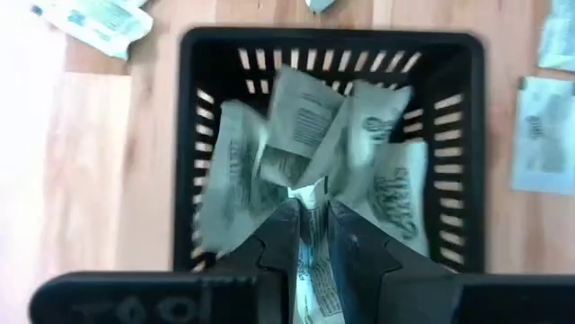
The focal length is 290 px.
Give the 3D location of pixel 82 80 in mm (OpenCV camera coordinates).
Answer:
(-115, -47, 161)

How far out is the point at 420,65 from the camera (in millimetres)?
122

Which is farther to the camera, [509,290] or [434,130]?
[434,130]

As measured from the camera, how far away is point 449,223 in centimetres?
11.9

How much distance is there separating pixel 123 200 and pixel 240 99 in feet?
0.28

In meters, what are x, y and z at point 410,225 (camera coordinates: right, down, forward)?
(0.055, 0.028, 0.131)

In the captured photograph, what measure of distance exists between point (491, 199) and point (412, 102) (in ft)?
0.24

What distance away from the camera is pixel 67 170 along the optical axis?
0.16 m

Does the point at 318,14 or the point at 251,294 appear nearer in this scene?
the point at 251,294

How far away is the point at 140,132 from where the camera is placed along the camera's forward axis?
16.0 cm

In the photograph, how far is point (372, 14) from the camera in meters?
0.16

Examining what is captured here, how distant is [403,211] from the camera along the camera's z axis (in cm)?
13.4

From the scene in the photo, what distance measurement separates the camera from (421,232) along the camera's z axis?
0.426 ft

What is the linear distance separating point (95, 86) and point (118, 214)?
7.2 centimetres

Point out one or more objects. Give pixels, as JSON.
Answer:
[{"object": "black mesh tray", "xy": [328, 54]}, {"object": "Stevia sachet", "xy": [314, 261]}]

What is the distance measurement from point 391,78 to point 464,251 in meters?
0.08

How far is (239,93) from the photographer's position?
143 mm

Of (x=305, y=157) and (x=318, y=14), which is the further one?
(x=318, y=14)
